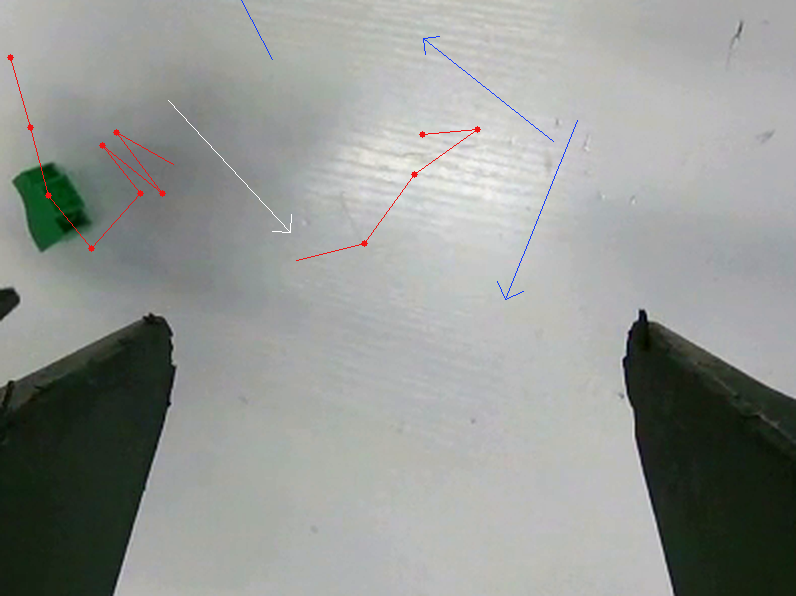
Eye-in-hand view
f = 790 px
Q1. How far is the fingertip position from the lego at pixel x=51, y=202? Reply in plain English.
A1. Approximately 9.4 inches.

